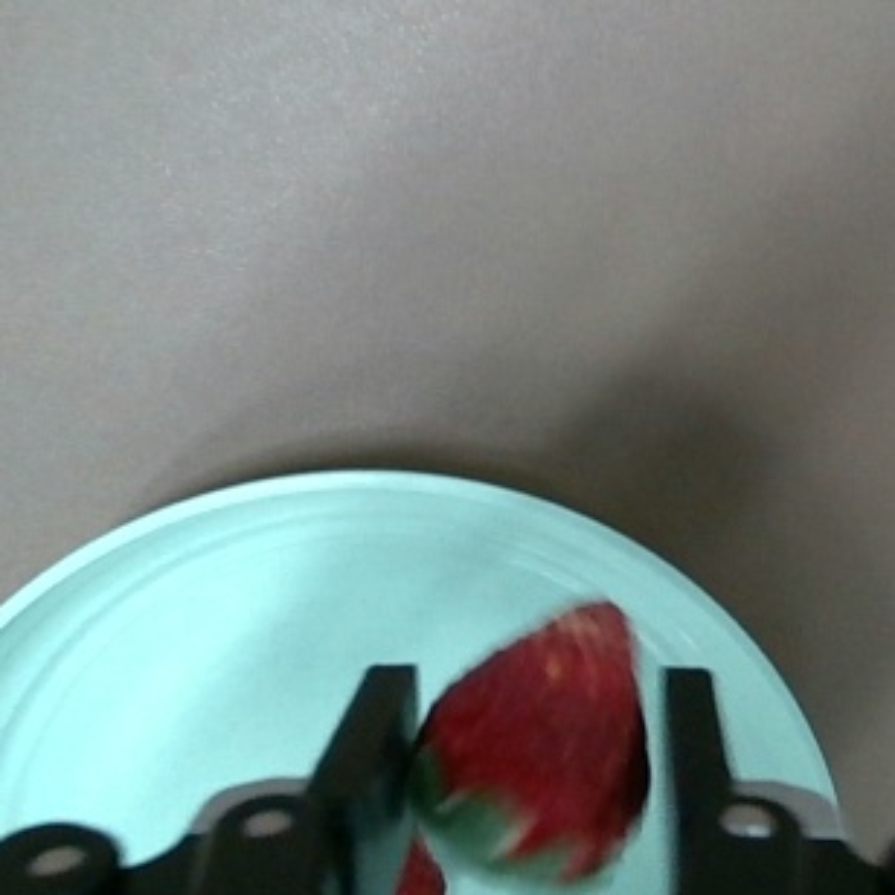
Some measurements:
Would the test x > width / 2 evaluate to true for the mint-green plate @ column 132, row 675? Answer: no
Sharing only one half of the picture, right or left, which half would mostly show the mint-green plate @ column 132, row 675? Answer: left
